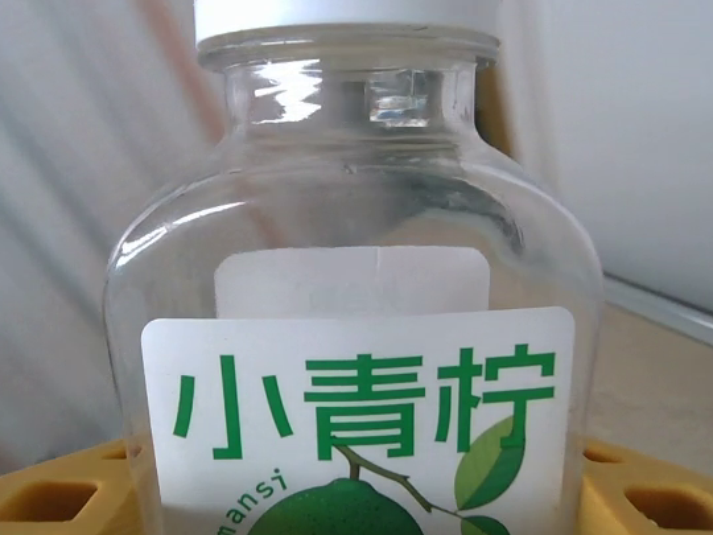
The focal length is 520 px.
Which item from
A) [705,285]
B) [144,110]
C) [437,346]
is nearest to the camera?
[437,346]

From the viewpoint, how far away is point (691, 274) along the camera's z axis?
2.187 ft

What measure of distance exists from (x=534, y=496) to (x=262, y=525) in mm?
33

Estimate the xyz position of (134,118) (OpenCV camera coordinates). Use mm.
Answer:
(-303, -204, 706)

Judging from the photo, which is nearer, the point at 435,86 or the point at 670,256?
the point at 435,86

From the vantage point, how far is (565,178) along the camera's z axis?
744mm

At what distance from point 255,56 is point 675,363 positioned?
63.5cm

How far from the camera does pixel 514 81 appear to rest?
2.339 feet

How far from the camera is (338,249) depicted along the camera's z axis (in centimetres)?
5.8

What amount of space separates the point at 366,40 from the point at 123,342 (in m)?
0.048

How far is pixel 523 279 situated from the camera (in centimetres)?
6.1

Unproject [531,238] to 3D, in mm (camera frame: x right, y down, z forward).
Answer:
(21, -3, 62)

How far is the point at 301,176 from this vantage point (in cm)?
6.1

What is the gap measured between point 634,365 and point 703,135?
0.853ft

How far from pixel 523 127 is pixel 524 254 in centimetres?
75.1

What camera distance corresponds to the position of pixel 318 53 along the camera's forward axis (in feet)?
0.216

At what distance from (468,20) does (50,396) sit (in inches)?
34.40

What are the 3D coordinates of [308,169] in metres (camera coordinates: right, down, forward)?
(-0.006, -0.012, 0.062)

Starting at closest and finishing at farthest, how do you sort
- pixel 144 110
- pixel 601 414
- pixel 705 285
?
1. pixel 601 414
2. pixel 705 285
3. pixel 144 110

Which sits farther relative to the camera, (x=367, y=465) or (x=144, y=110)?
(x=144, y=110)

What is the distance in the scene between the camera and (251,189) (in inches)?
2.41

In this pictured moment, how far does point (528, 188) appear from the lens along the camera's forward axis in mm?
66
